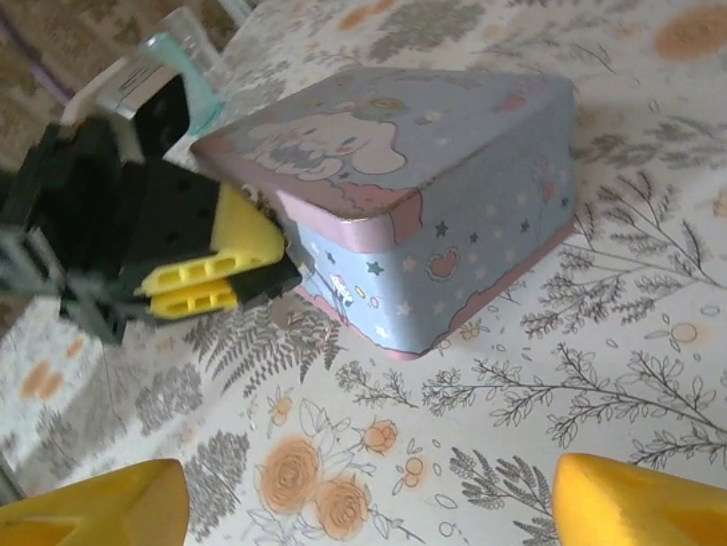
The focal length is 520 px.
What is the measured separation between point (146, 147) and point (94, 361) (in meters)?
0.269

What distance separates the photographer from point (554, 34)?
14.49 inches

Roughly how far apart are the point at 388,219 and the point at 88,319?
0.153 m

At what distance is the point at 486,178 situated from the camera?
20.7cm

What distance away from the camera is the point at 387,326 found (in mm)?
222

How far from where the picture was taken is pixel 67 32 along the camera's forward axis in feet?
2.237

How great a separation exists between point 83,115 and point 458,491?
24.4 centimetres

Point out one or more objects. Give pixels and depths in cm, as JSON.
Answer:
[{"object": "pastel cartoon tin", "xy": [402, 219], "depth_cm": 18.9}, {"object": "bench", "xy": [679, 301], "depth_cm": 22.2}]

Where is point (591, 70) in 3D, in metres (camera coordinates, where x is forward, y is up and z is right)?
(0.327, 0.127, 0.143)

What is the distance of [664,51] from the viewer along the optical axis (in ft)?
0.994

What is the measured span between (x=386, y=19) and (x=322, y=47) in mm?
83

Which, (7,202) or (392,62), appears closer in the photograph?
(7,202)

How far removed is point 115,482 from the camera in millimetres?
81

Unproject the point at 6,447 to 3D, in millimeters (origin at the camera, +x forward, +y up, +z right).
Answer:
(458, -156, -320)

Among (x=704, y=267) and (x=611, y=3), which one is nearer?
(x=704, y=267)

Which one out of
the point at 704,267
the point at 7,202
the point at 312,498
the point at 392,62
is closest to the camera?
the point at 7,202

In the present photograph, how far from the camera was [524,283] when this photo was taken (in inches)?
10.56

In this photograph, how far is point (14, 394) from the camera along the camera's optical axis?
0.507m
